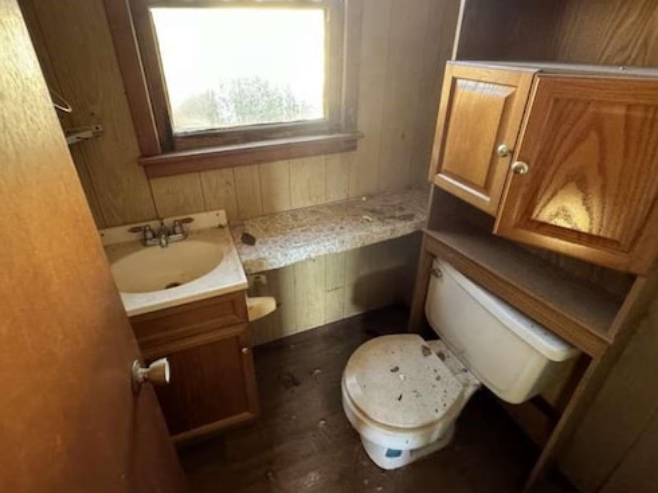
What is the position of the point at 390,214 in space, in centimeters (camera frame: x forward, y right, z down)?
(151, 25, -14)

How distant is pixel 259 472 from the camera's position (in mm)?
1354

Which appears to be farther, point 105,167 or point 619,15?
point 105,167

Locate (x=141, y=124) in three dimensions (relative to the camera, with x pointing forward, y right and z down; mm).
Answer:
(1094, -618, -403)

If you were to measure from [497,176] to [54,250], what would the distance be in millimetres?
960

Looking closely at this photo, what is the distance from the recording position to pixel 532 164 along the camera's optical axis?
2.79ft

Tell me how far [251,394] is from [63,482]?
95 cm

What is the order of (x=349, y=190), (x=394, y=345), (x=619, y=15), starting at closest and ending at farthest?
(x=619, y=15)
(x=394, y=345)
(x=349, y=190)

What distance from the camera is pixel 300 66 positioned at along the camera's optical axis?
126 centimetres

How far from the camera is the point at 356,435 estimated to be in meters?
1.48

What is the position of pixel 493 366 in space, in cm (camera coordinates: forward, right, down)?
(120, 51, 37)

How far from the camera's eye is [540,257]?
3.98 feet

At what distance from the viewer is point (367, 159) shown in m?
1.54

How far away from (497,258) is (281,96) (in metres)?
0.95

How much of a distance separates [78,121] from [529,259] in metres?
1.50

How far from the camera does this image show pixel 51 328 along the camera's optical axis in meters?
0.44

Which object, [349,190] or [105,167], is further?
[349,190]

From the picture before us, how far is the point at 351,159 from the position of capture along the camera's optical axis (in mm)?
1506

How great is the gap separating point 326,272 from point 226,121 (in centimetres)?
84

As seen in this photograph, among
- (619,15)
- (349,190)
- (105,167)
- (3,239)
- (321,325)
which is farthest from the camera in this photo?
(321,325)

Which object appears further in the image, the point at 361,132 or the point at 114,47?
the point at 361,132

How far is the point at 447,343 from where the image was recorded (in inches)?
54.3

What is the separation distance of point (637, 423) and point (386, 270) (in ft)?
3.47
